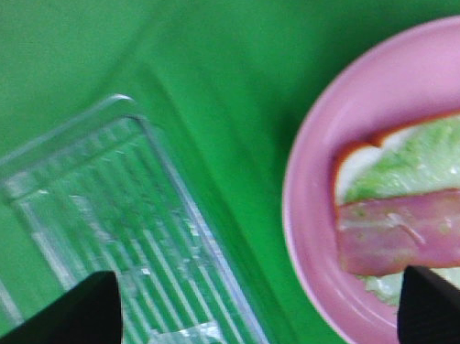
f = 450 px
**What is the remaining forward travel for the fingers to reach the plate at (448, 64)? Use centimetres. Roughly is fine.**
About 16 cm along the axis.

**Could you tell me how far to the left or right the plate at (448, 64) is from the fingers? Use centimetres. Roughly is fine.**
11 cm right.

